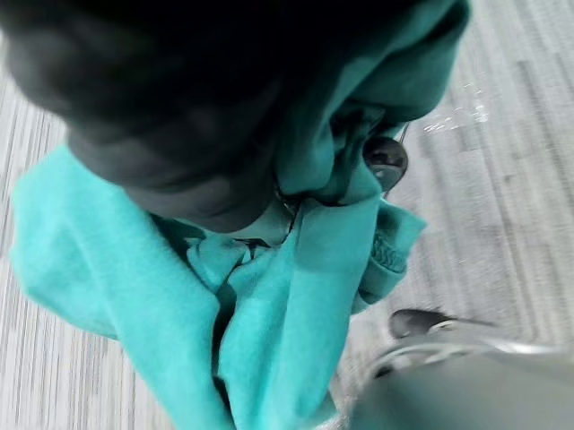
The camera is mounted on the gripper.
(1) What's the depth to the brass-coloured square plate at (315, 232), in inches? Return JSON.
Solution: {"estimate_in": null}
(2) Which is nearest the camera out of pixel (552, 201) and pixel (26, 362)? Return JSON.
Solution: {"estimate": "pixel (552, 201)"}
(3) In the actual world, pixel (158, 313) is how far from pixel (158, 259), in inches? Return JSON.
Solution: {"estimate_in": 0.7}
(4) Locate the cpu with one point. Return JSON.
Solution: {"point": null}
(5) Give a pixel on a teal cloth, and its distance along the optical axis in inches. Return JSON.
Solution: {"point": [268, 313], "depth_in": 3.4}
